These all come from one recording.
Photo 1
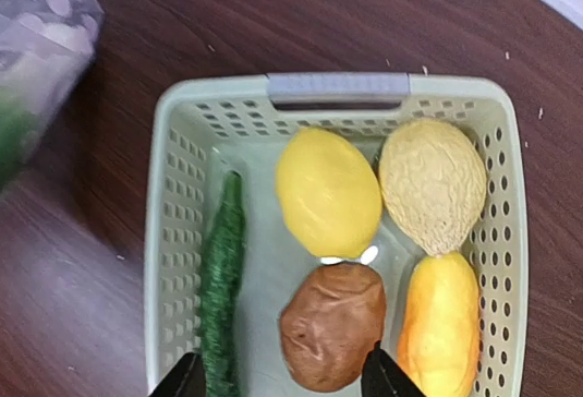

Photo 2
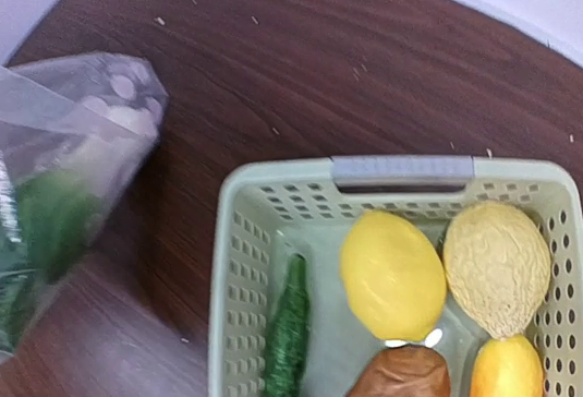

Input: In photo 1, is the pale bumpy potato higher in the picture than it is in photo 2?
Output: yes
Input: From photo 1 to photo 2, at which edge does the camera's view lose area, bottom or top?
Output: bottom
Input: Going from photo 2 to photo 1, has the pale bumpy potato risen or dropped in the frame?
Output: risen
